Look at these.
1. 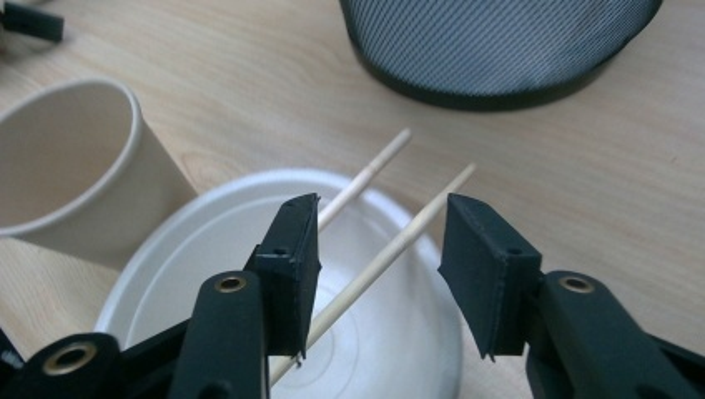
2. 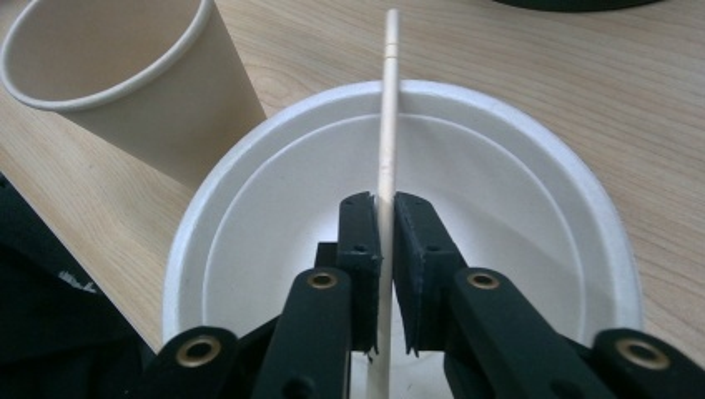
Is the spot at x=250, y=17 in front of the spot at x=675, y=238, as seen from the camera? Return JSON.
{"estimate": false}
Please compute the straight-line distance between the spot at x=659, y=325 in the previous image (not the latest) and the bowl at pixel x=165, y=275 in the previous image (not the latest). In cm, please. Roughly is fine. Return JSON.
{"estimate_cm": 22}
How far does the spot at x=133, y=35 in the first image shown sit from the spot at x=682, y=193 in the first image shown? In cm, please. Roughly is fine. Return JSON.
{"estimate_cm": 42}
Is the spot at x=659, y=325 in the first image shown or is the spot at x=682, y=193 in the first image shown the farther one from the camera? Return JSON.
{"estimate": "spot at x=682, y=193 in the first image shown"}
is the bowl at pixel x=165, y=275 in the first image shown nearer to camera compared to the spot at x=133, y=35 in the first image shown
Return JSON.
{"estimate": true}
